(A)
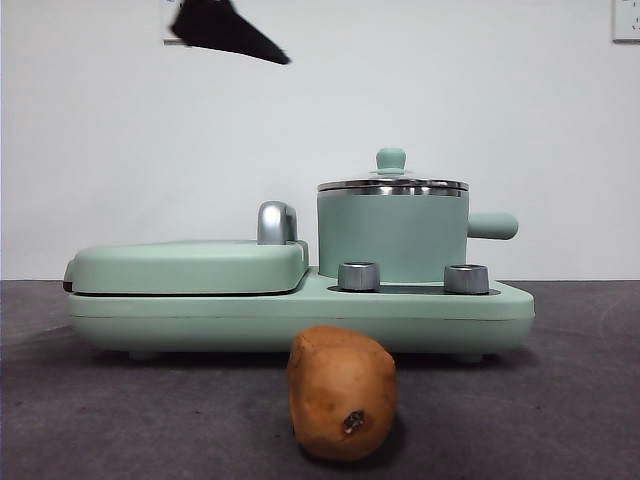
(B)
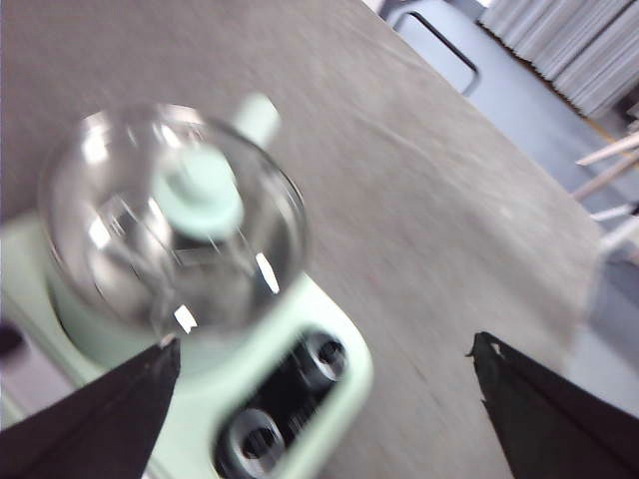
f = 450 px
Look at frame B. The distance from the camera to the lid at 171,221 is 25.0 cm.
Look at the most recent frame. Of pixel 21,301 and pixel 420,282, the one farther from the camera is pixel 420,282.
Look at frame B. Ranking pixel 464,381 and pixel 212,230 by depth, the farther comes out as pixel 464,381.
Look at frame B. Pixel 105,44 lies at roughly 51.3 cm from the camera.
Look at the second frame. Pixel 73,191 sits 25.4 cm from the camera.
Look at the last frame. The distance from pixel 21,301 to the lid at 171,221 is 11.8 cm.
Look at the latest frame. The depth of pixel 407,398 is 44.7 cm.
